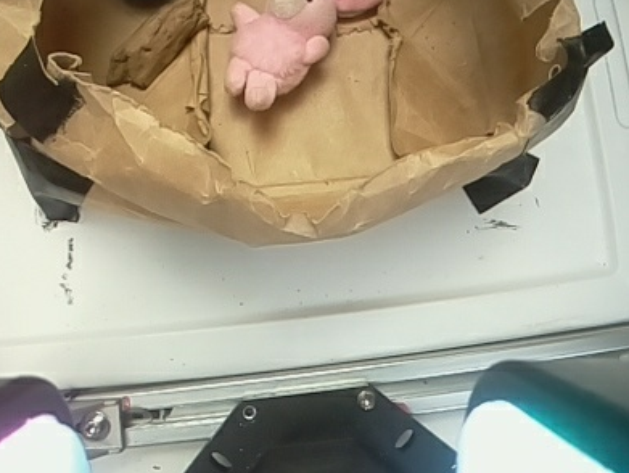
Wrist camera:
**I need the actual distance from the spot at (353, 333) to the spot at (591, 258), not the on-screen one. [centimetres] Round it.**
14 cm

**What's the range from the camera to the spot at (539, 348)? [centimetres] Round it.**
30 cm

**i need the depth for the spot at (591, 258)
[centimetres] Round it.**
30 cm

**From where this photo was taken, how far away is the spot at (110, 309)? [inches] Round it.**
11 in

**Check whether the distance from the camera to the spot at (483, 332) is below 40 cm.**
yes

